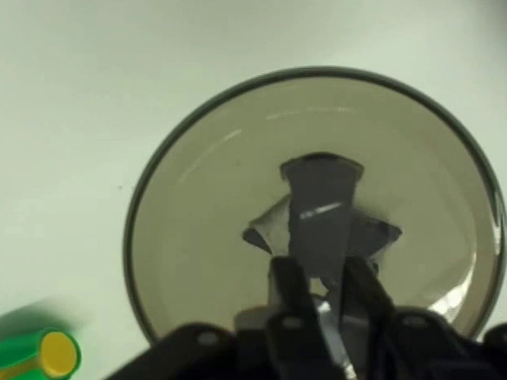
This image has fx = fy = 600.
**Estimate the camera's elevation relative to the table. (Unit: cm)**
25 centimeters

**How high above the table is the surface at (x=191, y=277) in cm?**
12 centimeters

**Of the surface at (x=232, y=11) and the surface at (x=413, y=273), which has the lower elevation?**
the surface at (x=232, y=11)

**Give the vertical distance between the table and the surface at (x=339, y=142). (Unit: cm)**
10 centimeters

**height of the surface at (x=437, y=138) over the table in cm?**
10 centimeters

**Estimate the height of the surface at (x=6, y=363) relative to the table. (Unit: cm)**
3 centimeters

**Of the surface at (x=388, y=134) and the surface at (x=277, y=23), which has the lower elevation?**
the surface at (x=277, y=23)

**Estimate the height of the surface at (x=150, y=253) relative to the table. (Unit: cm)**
12 centimeters

